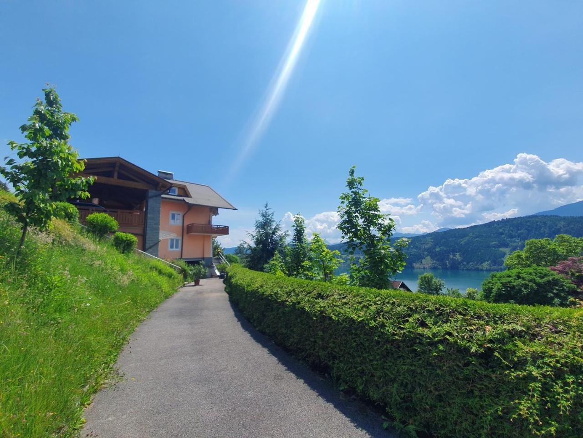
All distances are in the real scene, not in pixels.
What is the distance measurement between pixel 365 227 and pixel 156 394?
5720mm

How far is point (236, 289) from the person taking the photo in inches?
399

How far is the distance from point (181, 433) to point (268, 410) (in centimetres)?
107

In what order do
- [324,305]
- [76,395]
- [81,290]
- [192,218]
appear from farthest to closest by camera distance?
[192,218] → [81,290] → [324,305] → [76,395]

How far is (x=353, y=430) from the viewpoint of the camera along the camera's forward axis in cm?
301

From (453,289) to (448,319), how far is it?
182 ft

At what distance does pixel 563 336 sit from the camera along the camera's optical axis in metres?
2.38

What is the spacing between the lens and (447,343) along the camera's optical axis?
2793 mm

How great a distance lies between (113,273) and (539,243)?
49.8 metres

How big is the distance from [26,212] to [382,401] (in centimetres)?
739

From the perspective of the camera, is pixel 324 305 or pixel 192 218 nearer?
pixel 324 305

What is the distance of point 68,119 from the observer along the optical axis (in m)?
5.85

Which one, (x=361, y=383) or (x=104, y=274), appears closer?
(x=361, y=383)

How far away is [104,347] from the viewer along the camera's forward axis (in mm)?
4691

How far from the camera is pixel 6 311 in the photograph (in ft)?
11.3

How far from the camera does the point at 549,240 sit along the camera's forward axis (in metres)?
37.0

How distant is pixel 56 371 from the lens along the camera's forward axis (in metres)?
3.12

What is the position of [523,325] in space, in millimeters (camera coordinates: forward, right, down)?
(2605, 2362, 1085)

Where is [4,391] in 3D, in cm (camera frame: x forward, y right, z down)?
(245, -275, 165)

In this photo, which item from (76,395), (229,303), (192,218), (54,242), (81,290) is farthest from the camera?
(192,218)

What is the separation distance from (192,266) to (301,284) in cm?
2161

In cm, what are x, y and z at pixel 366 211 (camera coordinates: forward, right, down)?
(714, 210, -21)

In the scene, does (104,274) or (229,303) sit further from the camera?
(229,303)
